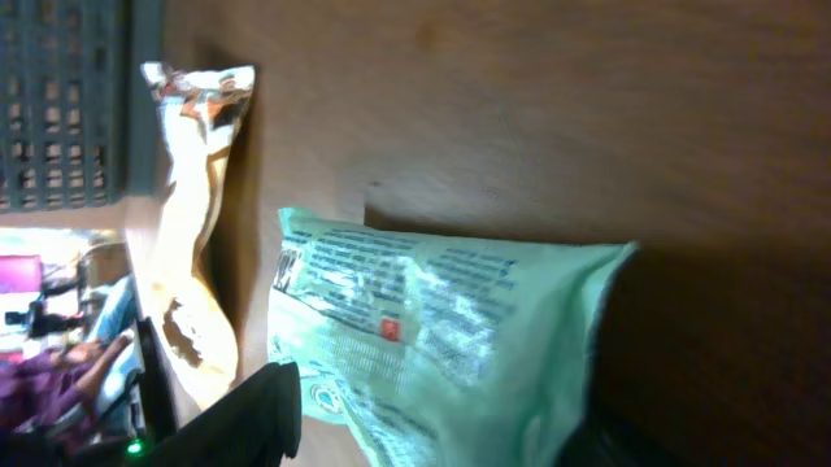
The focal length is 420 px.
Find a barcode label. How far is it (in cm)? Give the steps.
Location: (290, 254)
Opposite edges: (279, 291), (293, 247)
Size in the image = sqrt((293 - 279)^2 + (291 - 247)^2) = 46 px
Real size: about 1.4 cm
Distance from the camera = focal length * real size / size in the image = 420 * 1.4 / 46 = 12.8 cm
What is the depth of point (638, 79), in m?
0.084
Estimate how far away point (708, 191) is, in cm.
7.5
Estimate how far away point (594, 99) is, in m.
0.092
